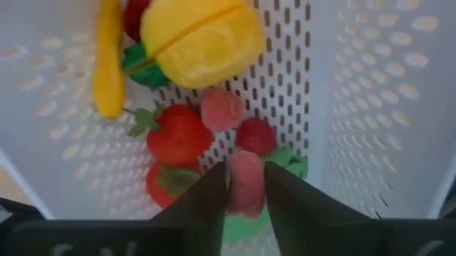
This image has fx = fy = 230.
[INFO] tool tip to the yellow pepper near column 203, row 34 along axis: 8 millimeters.
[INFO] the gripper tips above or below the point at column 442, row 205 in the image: Above.
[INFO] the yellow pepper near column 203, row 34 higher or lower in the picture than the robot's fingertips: Higher.
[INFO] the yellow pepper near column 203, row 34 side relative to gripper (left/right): Left.
